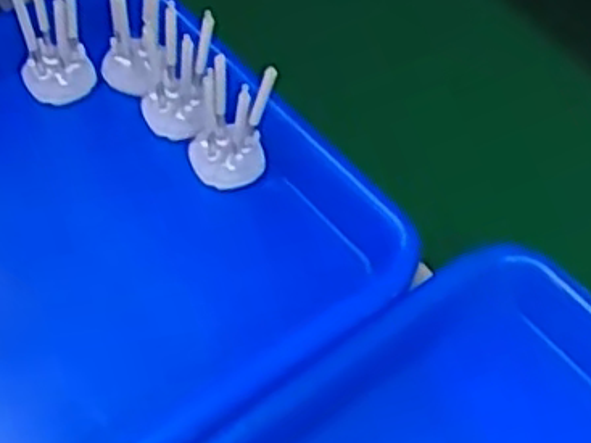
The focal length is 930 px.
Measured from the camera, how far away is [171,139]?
0.478 metres

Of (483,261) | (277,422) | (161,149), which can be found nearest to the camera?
(277,422)

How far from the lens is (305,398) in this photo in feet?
1.272

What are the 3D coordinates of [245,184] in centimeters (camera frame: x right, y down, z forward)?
(-2.5, -1.9, 46.5)

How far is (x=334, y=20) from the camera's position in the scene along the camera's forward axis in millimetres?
1415

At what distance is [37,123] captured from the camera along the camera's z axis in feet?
1.574

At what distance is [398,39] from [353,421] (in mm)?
1026

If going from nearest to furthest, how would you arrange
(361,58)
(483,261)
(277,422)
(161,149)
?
(277,422)
(483,261)
(161,149)
(361,58)

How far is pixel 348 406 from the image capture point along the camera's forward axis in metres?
0.401

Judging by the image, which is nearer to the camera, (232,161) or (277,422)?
(277,422)

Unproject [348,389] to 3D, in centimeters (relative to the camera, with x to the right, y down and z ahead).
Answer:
(2.3, 7.2, 40.1)

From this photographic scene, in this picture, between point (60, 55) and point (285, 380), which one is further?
point (60, 55)

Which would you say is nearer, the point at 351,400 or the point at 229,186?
the point at 351,400

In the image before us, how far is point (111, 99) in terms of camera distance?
1.590 ft

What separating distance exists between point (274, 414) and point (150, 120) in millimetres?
176

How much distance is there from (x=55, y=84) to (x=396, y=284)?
0.207m

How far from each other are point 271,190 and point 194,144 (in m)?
0.046

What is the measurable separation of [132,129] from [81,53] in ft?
0.157

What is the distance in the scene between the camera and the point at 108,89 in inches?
19.13

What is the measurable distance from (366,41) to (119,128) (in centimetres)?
95.0

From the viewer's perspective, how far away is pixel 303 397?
387 millimetres

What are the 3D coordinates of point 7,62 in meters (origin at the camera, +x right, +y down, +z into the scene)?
(-0.149, -0.082, 0.476)

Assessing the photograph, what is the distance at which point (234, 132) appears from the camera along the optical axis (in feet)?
1.491
